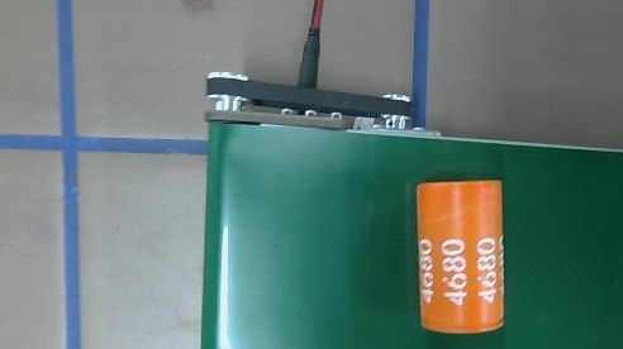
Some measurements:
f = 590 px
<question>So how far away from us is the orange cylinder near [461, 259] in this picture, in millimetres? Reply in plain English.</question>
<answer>In camera coordinates, the orange cylinder near [461, 259] has a depth of 312 mm.</answer>
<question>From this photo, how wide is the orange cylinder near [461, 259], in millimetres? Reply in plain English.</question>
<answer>The estimated width of the orange cylinder near [461, 259] is 46 mm.</answer>
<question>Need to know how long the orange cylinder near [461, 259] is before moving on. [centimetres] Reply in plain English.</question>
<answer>The estimate for the length of the orange cylinder near [461, 259] is 8.1 cm.</answer>
